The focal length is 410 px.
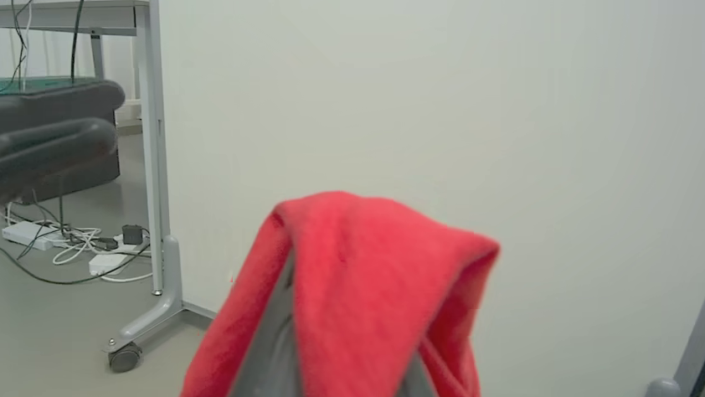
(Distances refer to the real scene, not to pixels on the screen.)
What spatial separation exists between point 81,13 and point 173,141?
1.607ft

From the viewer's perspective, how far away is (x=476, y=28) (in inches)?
22.53

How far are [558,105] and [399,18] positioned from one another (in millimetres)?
255

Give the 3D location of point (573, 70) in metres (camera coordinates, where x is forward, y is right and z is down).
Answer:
(0.541, 0.287, -0.166)

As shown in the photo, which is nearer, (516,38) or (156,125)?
(516,38)

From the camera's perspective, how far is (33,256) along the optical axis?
1246 mm

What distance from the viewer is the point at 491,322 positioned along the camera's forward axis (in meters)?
0.672

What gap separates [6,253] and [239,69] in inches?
44.89

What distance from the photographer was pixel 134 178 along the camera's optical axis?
2.118m

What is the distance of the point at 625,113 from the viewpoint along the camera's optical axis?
531 mm

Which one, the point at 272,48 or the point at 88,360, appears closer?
the point at 272,48

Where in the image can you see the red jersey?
(373, 301)

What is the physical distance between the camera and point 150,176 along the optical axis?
3.341ft

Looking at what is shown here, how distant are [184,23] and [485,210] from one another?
2.096 ft

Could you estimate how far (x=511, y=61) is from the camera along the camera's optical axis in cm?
56.6

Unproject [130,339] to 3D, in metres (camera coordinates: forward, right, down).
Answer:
(0.834, -0.473, 0.300)

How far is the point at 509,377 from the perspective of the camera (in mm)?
685

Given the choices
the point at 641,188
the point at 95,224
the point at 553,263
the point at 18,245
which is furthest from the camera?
the point at 95,224
